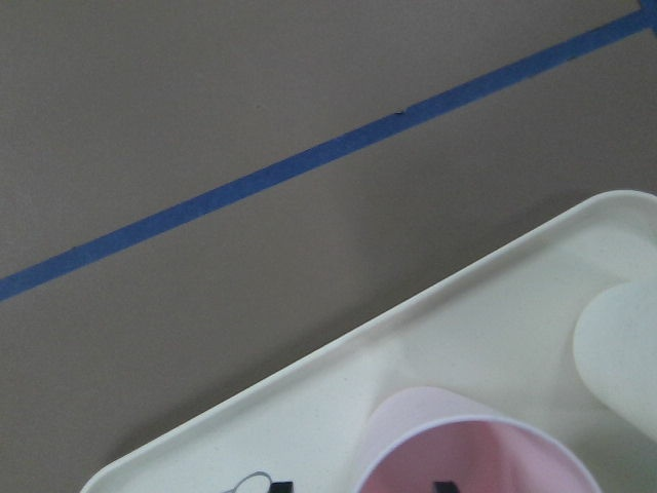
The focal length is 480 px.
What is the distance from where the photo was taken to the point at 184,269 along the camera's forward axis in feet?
0.739

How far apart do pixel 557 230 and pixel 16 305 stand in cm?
25.5

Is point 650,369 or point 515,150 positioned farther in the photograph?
point 515,150

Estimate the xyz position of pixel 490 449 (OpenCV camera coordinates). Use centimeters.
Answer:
(7.2, 8.9, 21.3)

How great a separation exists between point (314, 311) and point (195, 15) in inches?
6.17

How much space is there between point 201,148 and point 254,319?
86 mm

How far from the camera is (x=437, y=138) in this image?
229mm

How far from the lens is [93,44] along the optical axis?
0.235 meters

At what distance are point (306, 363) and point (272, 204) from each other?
0.247 feet

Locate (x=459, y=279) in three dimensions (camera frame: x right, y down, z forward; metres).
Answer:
(0.059, 0.014, 0.217)

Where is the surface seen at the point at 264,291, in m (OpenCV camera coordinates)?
(-0.030, 0.020, 0.224)

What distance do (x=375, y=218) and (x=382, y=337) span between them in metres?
0.056

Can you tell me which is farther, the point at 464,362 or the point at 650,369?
the point at 464,362

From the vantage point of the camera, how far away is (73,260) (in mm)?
226

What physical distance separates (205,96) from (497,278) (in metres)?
0.164

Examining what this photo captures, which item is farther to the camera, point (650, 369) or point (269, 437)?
point (269, 437)

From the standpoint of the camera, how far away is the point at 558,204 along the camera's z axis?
0.738 feet

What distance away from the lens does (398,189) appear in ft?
0.744

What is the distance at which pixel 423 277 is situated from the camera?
0.732 feet

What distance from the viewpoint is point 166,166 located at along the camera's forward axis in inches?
9.05

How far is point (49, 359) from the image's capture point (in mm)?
222
